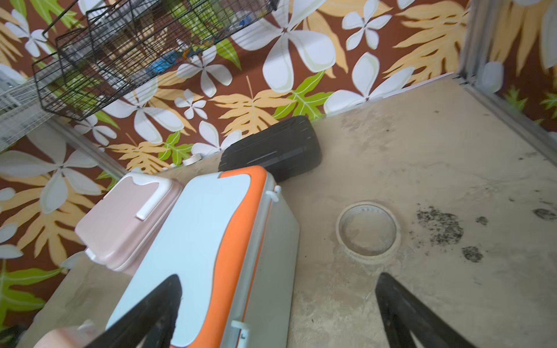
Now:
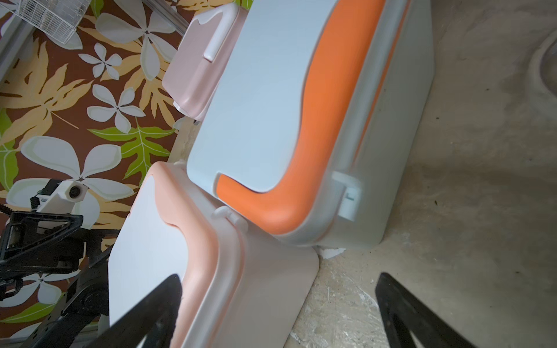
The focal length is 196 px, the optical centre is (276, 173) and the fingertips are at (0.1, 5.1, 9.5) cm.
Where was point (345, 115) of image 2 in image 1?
[237, 285]
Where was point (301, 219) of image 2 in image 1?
out of view
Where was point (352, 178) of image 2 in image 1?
[243, 323]
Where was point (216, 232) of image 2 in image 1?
out of view
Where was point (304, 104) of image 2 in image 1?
[214, 278]
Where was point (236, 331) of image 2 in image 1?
out of view
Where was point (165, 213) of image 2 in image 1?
out of view
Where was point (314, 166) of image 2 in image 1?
[220, 322]
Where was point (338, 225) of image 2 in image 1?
out of view
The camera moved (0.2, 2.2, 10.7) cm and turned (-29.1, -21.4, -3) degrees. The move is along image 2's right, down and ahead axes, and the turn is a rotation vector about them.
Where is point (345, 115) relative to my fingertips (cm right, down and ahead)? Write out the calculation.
Match in image 1: (237, 285)
Lens distortion: small, but non-square pixels can throw off triangulation
Depth by eye ≈ 9.8 cm
Right of the camera ≈ 3.4 cm
Down from the camera ≈ -2.7 cm
From the fingertips = (right, down, depth) - fingertips = (3.4, -2.7, 9.8) - (0.1, 5.1, 9.5) = (3.3, -7.8, 0.3) cm
Is that point where the fingertips would close? no
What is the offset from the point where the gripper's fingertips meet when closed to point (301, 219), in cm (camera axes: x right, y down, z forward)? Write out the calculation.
Match in image 1: out of view, so can't triangulate
Depth by eye ≈ 9.8 cm
Right of the camera ≈ 1.3 cm
Down from the camera ≈ 2.1 cm
From the fingertips = (right, down, depth) - fingertips = (1.3, 2.1, 9.8) - (0.1, 5.1, 9.5) = (1.2, -3.0, 0.3) cm
Is that point where the fingertips would close? no
